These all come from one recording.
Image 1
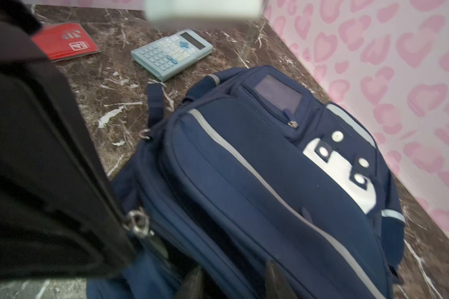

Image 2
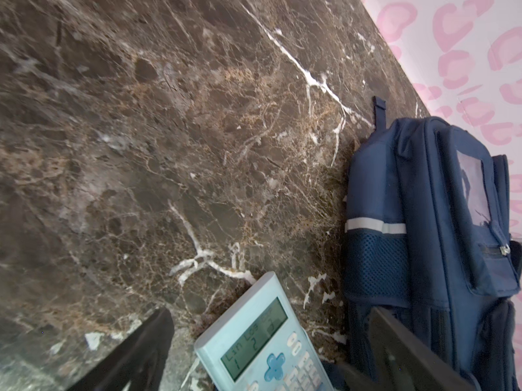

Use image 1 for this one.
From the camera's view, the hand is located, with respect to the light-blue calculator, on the right.
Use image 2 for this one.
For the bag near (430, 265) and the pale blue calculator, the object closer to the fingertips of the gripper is the pale blue calculator.
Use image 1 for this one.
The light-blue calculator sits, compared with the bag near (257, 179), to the left in the photo.
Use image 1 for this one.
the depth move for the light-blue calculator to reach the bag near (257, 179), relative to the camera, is closer
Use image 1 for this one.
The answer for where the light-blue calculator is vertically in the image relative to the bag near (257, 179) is up.
